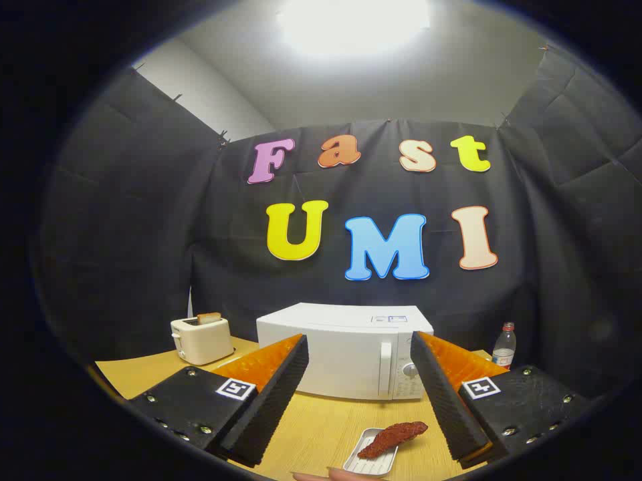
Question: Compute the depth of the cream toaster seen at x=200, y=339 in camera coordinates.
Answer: ~22.1 inches

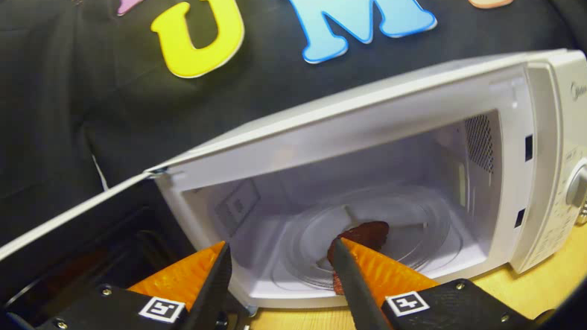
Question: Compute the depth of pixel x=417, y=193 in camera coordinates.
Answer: ~13.1 inches

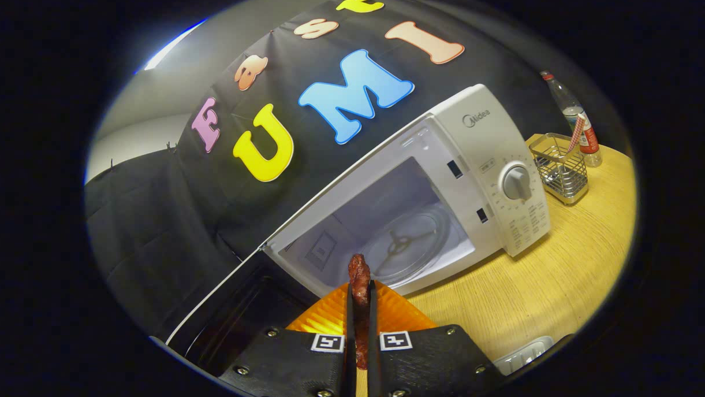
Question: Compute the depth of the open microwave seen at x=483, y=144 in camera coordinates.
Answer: ~5.4 inches

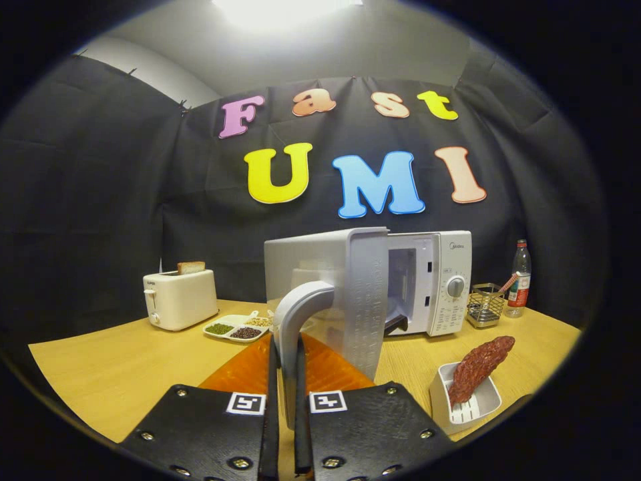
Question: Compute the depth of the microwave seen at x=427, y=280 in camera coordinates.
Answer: ~14.4 inches

